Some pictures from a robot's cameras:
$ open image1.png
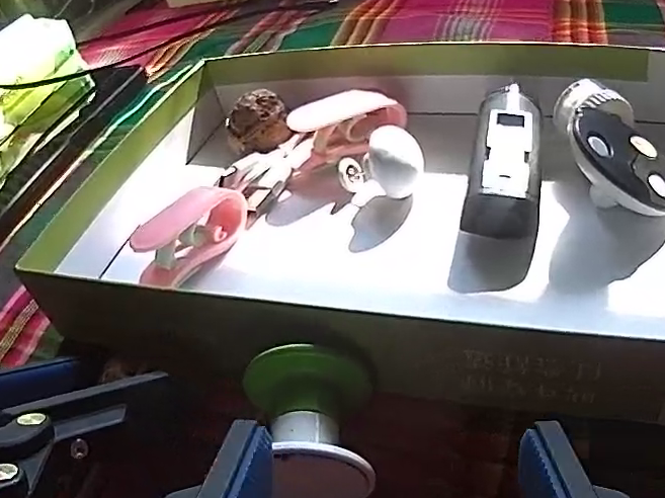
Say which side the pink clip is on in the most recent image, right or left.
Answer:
left
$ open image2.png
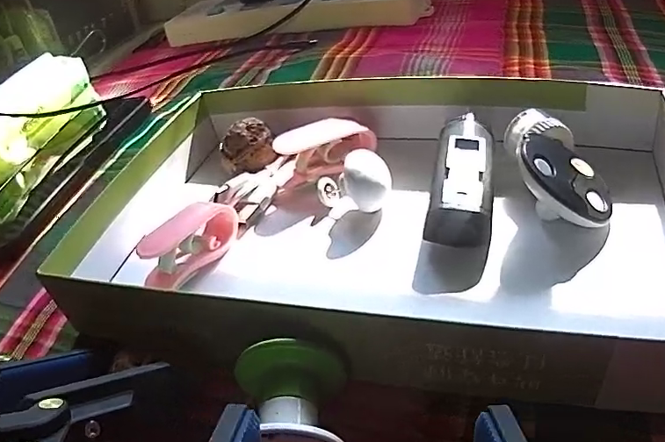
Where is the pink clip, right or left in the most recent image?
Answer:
left
